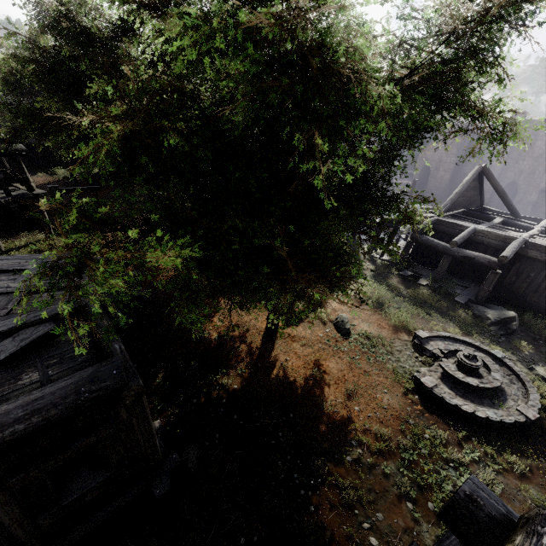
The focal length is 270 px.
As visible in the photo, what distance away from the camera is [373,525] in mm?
5910

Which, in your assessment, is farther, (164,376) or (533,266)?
(533,266)

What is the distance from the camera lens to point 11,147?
14.1 metres

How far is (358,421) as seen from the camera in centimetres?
805

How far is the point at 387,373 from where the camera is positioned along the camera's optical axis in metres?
9.80

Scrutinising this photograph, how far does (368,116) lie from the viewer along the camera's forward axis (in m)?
4.69

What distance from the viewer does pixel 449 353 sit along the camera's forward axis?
34.0 ft

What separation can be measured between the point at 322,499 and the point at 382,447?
2.24 m

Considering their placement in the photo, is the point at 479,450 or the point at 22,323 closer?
the point at 22,323

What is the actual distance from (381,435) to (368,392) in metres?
1.43

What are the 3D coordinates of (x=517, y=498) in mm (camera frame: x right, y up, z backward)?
(5984, -5524, -6684)

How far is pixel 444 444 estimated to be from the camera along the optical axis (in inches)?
304

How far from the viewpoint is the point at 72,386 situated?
162 inches

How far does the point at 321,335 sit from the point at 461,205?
644 inches

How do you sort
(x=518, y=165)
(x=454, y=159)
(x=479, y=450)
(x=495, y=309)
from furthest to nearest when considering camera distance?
1. (x=454, y=159)
2. (x=518, y=165)
3. (x=495, y=309)
4. (x=479, y=450)

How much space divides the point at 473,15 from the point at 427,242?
13439 millimetres

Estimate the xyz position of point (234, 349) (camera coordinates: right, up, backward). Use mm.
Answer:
(-1432, -2817, -10070)

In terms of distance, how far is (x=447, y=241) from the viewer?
1708 centimetres

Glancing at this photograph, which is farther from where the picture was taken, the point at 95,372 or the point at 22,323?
the point at 22,323

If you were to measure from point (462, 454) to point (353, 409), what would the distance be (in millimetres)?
2994

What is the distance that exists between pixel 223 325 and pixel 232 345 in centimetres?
120

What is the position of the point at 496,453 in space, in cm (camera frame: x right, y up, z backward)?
(624, -505, -764)

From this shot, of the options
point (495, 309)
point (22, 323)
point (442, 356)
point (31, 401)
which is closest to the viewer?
point (31, 401)
